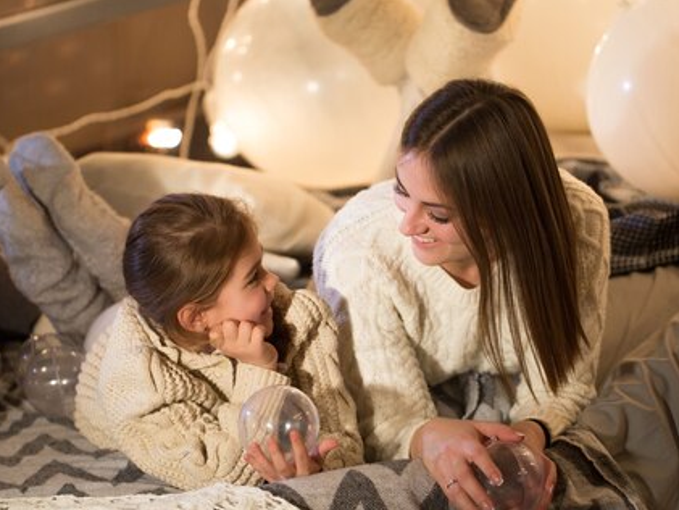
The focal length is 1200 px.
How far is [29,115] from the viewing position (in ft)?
12.2

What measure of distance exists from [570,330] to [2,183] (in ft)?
3.48

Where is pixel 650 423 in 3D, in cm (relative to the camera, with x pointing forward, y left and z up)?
(167, -43, -24)

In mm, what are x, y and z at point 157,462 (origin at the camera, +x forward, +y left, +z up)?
(1619, 247, -281)

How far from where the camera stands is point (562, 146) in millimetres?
2809

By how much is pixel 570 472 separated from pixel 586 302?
281mm

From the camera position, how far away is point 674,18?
214cm

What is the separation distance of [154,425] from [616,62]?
3.66 ft

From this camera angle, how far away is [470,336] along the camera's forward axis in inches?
68.3

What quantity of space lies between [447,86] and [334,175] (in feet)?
4.30

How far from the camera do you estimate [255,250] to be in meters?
1.67

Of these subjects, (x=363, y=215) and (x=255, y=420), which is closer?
(x=255, y=420)

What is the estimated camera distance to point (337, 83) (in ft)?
9.10

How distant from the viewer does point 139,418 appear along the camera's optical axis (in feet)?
5.36

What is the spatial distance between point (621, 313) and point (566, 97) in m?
0.86

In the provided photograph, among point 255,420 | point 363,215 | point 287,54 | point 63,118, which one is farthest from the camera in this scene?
point 63,118

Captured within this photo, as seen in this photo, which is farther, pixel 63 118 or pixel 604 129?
pixel 63 118

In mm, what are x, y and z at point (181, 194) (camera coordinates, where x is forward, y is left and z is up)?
(1693, 224, 86)

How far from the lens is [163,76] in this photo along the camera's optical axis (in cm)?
390

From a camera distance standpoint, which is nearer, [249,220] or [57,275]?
[249,220]

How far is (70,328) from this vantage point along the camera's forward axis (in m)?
2.19

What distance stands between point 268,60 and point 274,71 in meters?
0.03

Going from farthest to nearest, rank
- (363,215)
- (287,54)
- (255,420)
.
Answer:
(287,54) → (363,215) → (255,420)
